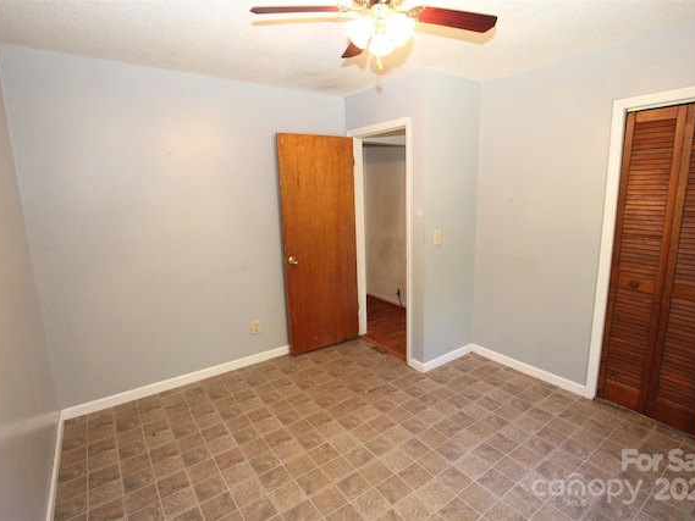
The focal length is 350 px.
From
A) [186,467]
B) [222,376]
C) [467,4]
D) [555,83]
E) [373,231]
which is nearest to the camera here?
[467,4]

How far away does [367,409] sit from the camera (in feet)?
7.99

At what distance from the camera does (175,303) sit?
8.87 feet

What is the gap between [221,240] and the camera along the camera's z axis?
2835mm

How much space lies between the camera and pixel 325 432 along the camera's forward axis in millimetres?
2218

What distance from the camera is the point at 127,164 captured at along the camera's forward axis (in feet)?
7.93

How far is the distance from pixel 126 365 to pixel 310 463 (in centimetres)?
156

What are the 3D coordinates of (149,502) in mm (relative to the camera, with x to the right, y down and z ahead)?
(-974, 1193, 1767)

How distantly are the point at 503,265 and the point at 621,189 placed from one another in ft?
3.17

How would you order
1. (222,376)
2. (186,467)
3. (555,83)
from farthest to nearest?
(222,376), (555,83), (186,467)

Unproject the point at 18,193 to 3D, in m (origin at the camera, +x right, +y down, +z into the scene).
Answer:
(-1.93, -0.39, 2.12)

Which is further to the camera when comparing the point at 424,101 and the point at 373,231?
the point at 373,231

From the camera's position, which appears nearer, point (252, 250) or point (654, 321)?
point (654, 321)

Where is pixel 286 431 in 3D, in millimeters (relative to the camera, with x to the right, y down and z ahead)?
(-384, 1083, 2246)

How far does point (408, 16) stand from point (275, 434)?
2279mm

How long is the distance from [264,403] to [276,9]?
7.68 feet

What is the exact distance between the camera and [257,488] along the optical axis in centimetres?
182

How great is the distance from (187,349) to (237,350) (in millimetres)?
401

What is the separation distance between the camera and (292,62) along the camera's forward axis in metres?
2.36

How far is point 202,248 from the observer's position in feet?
9.03

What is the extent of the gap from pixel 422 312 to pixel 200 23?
234cm

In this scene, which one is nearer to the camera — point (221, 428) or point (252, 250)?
point (221, 428)

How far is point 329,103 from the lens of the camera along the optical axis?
3218 mm
